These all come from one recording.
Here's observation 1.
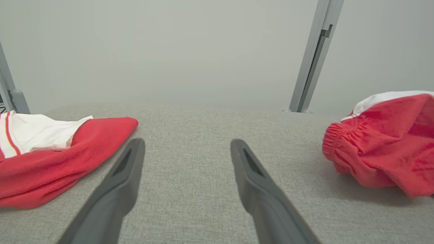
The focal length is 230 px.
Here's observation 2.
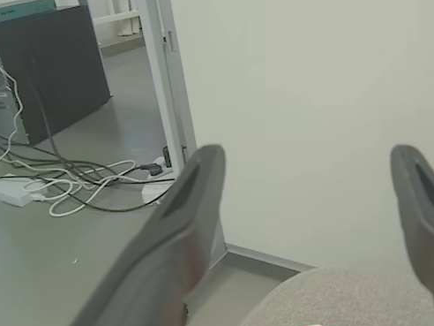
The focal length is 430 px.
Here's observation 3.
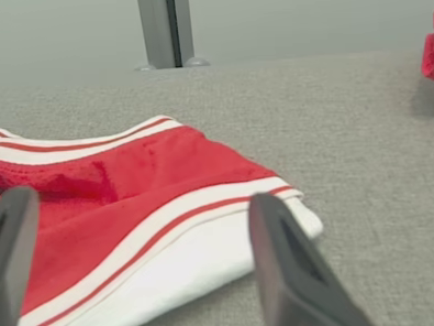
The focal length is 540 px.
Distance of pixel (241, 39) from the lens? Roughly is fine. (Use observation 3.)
It's about 71 centimetres away.

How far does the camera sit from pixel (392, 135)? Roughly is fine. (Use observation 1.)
Approximately 24 centimetres.

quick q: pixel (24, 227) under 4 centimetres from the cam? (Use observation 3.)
nope

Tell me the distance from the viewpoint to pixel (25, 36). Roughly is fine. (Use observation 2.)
174 centimetres.

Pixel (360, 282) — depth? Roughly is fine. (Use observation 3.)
Somewhere near 22 centimetres.

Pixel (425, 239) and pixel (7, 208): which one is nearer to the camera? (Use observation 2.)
The nearer one is pixel (425, 239).

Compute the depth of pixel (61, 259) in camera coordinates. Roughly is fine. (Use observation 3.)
It's roughly 21 centimetres from the lens.

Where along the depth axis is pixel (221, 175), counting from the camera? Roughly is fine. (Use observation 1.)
Pixel (221, 175) sits about 26 centimetres away.

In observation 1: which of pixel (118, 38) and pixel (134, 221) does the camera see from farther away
Pixel (118, 38) is further.

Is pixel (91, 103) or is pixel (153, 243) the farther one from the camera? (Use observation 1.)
pixel (91, 103)

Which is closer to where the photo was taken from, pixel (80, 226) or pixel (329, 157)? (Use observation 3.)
Closer: pixel (80, 226)

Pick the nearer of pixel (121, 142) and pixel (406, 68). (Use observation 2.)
Pixel (406, 68) is closer.

